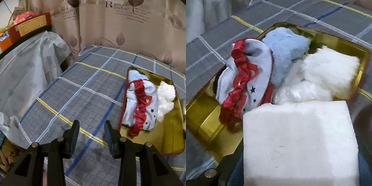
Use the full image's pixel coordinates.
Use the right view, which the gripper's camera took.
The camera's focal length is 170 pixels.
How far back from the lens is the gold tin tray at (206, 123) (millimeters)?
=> 241 millimeters
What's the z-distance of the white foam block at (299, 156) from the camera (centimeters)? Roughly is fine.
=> 9 centimeters
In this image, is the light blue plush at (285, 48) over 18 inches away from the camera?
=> No
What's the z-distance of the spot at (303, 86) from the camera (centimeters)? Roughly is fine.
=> 21 centimeters
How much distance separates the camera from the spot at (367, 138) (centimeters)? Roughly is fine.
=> 17 centimeters
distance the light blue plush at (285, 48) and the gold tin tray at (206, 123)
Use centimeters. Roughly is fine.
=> 17 centimeters
